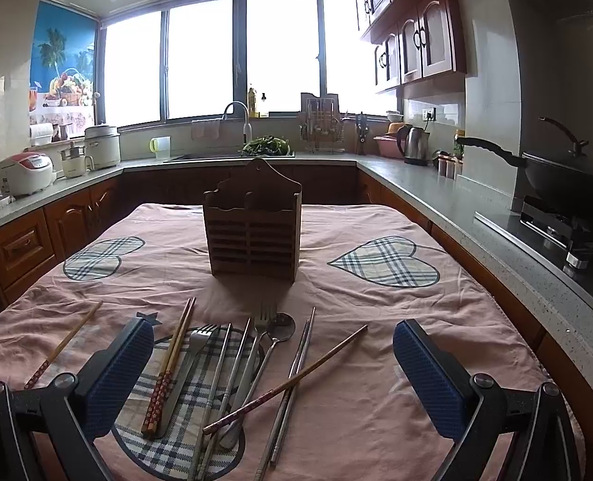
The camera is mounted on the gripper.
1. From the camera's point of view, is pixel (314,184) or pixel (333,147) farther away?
pixel (333,147)
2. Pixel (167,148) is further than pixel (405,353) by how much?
176 cm
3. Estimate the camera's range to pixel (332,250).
56 cm
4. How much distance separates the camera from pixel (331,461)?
18 cm
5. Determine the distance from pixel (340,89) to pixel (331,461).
238 cm
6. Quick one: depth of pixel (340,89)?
207 cm
